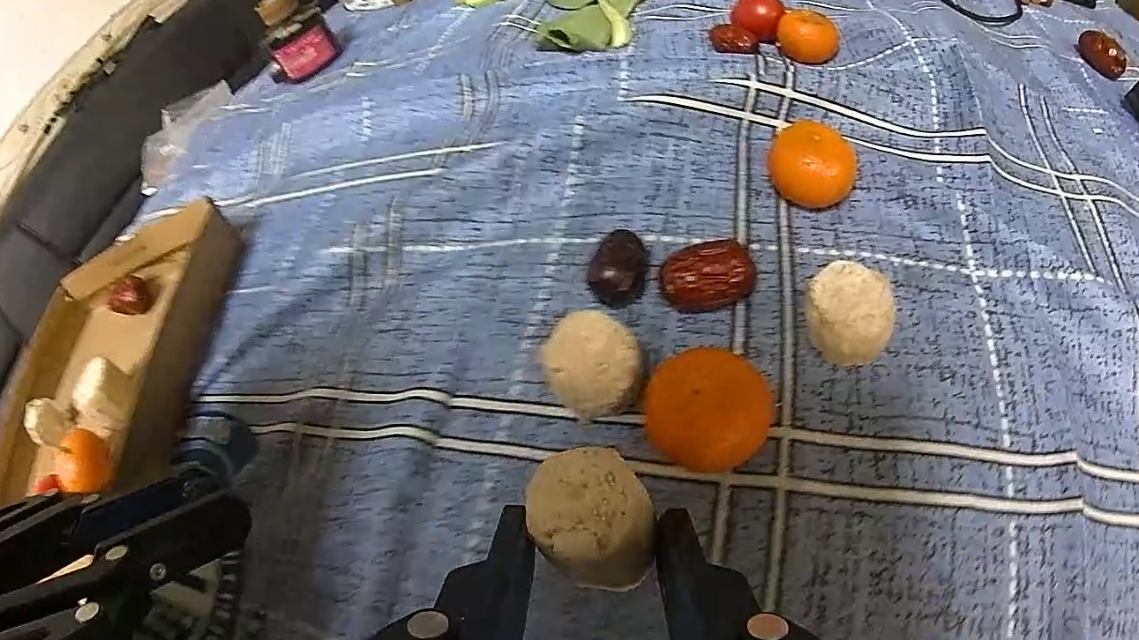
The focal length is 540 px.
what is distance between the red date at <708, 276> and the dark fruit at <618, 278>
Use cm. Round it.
That's roughly 3 centimetres.

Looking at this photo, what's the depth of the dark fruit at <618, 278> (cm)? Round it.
It's roughly 17 centimetres from the lens.

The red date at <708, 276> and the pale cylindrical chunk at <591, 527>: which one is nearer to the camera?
Looks like the pale cylindrical chunk.

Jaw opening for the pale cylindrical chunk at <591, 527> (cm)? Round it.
Close to 3 centimetres.

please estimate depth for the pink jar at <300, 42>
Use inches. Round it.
It's about 14 inches away.

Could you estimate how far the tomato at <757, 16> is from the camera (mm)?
Close to 230 millimetres.

